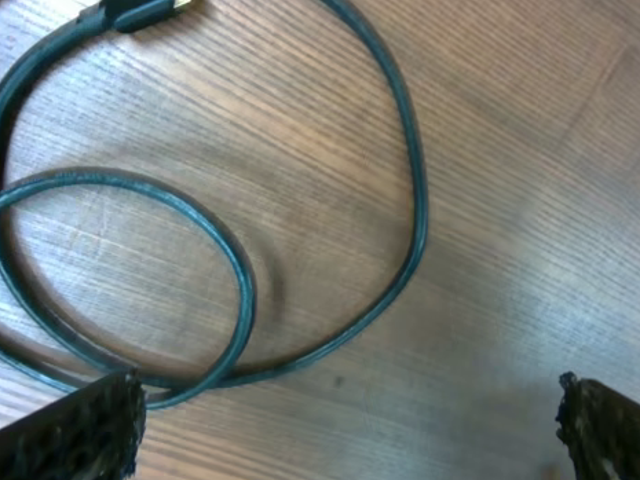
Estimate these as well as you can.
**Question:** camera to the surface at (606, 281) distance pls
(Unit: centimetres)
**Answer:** 18.7

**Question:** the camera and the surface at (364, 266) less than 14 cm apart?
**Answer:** No.

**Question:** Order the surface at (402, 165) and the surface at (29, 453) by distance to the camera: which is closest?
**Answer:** surface at (29, 453)

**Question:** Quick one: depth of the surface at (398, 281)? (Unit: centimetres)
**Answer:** 17.6

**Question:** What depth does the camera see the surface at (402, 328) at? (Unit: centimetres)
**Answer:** 18.5

